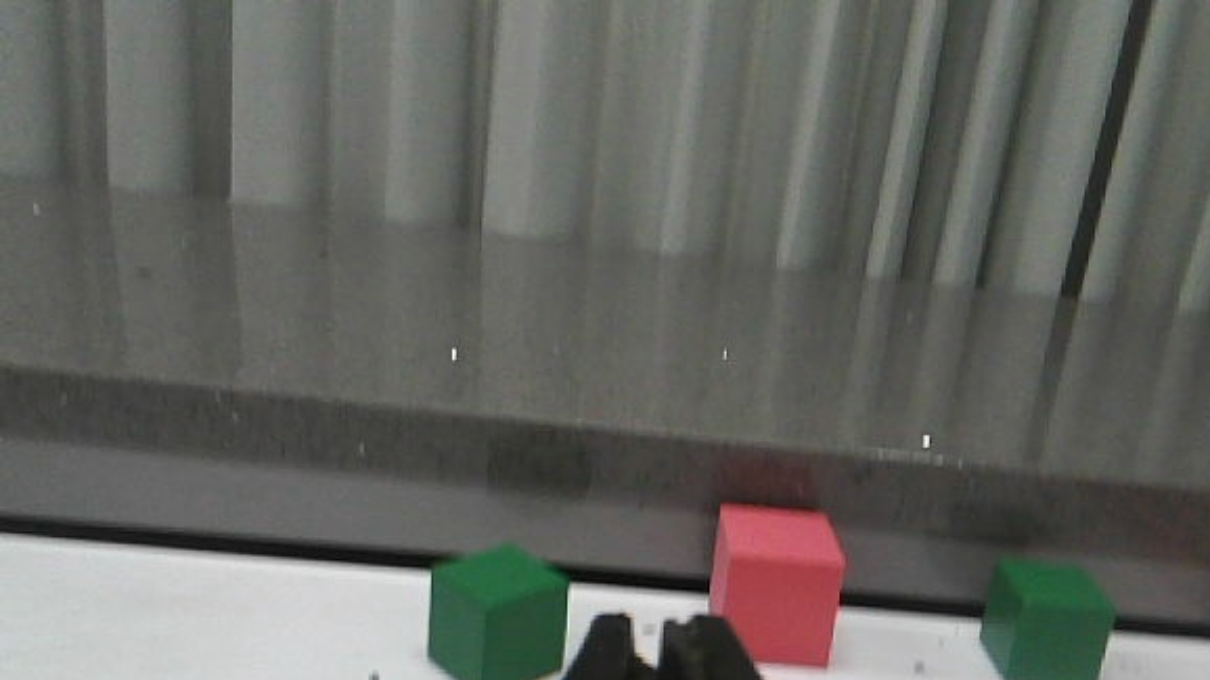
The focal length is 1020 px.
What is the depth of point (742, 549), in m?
0.517
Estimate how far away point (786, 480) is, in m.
0.577
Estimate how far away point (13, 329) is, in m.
0.604
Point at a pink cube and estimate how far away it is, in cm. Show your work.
Pixel: (779, 563)
Endpoints: (768, 659), (785, 511)
Apparent size = sqrt((785 - 768)^2 + (659 - 511)^2) = 149 px
True size: about 8.1 cm
Depth = focal length * true size / apparent size = 1020 * 8.1 / 149 = 55.4 cm
